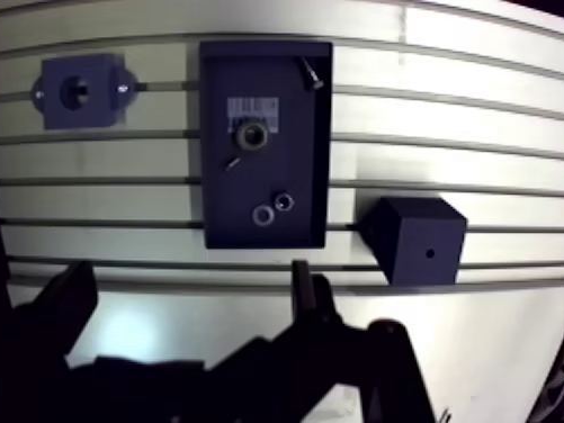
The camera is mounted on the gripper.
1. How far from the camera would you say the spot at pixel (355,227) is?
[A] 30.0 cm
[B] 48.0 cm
B
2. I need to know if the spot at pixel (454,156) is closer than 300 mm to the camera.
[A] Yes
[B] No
B
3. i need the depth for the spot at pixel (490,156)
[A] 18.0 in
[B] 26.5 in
A
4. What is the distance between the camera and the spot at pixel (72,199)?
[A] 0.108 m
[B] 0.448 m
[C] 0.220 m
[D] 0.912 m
B
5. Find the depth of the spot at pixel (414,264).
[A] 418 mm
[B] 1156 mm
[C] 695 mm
A
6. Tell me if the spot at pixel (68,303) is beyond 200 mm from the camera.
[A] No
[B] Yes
A
